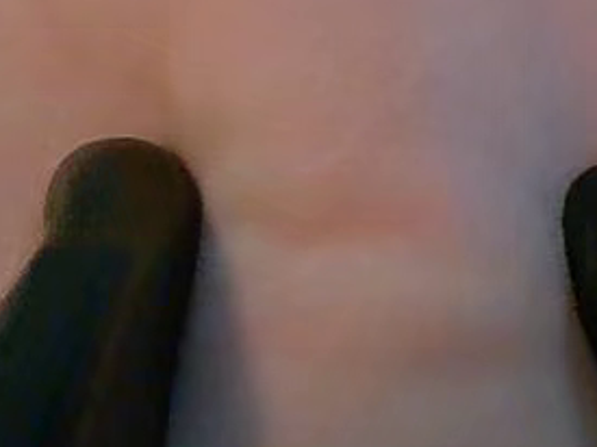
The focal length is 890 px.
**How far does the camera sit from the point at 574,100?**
It's about 9.4 centimeters away.

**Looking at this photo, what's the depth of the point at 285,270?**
Looks like 8.6 centimeters.

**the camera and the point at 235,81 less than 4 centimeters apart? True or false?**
False

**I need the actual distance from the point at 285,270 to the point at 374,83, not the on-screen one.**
2.1 centimeters or so.

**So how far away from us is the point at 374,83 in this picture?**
Close to 8.9 centimeters.

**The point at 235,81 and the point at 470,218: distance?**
approx 2.8 centimeters

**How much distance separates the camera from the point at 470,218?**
It's roughly 8.5 centimeters from the lens.

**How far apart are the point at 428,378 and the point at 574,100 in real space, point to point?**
My estimate is 3.5 centimeters.

